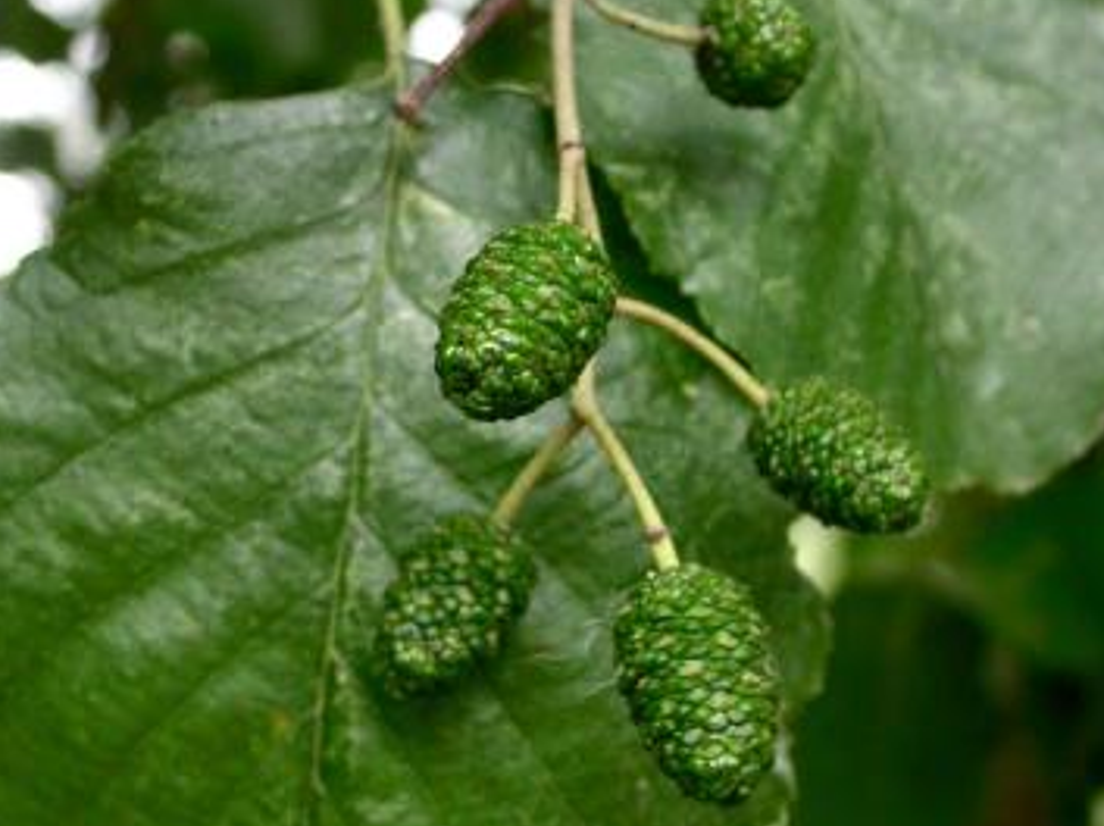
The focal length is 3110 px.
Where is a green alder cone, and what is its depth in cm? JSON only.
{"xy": [698, 680], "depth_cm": 21.2}
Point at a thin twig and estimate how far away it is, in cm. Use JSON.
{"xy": [564, 17], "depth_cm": 24.1}
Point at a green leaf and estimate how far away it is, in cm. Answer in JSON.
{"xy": [892, 736], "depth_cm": 42.7}
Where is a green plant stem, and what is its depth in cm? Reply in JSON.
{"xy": [580, 170], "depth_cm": 23.2}
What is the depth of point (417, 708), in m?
0.240
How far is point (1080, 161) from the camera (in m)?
0.271
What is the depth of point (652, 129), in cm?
25.1
